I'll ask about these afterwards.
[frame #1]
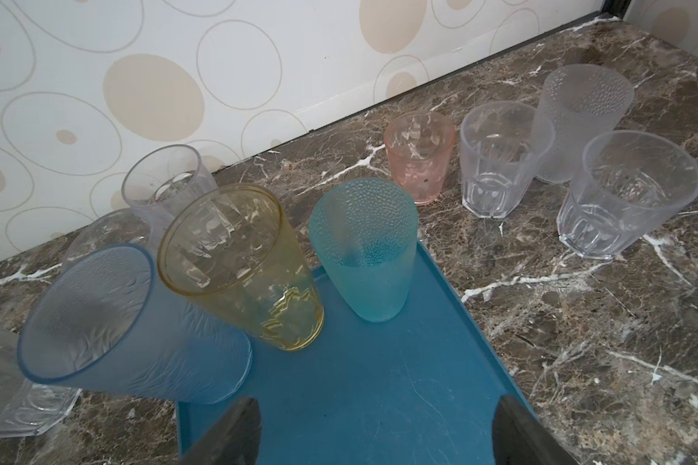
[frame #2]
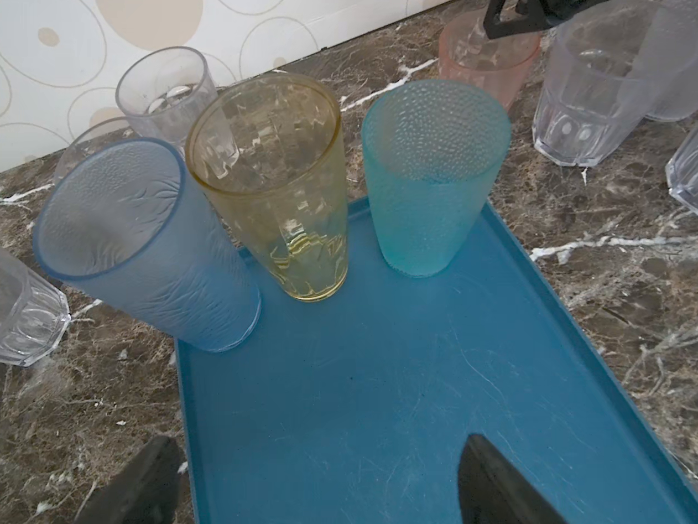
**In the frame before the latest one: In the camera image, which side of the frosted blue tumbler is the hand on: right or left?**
Right.

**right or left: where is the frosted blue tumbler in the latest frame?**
Left.

